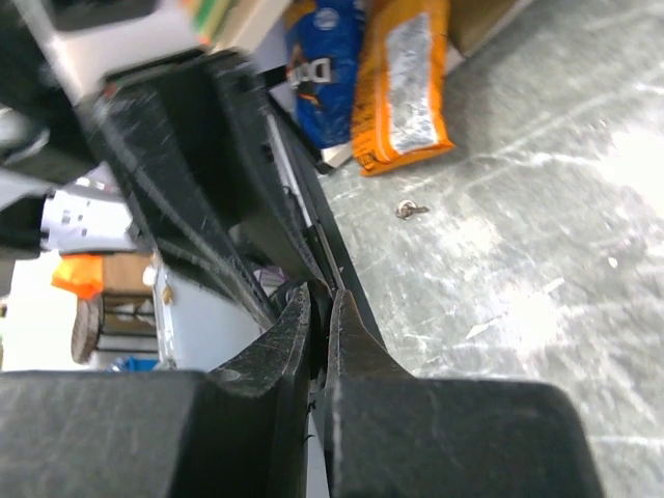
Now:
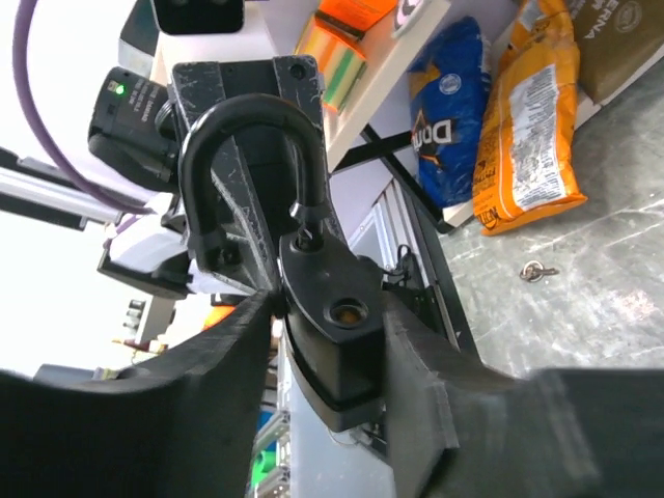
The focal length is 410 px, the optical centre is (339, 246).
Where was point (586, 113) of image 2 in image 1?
[453, 63]
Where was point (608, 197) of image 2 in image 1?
[469, 143]
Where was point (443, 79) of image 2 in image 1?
[320, 13]
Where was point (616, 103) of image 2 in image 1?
[477, 55]
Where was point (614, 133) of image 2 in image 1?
[474, 83]
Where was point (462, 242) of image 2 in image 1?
[341, 182]
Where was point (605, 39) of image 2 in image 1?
out of view
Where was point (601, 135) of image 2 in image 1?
[463, 84]
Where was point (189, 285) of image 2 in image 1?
[43, 243]
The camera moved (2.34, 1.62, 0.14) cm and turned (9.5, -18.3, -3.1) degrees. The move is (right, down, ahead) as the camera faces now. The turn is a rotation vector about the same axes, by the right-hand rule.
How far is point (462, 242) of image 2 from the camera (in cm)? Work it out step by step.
Same point in image 1: (341, 182)
Lens distortion: small
Without the rotation = (341, 182) rotated by (-9.5, 18.3, 3.1) degrees = (478, 253)
Parallax in x = 478 − 462 = 16 px
Pixels from centre = 478 − 339 = 139 px
Depth = (focal length × move right − pixels from centre × move ahead) ÷ parallax = (410 × 2.34 − 139 × 0.14) ÷ 16 = (959.4 − 19.46) ÷ 16 = 939.94 ÷ 16 = 58.7 cm
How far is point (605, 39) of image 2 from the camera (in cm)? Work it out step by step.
Same point in image 1: out of view, so can't triangulate
Depth ≈ 40.5 cm
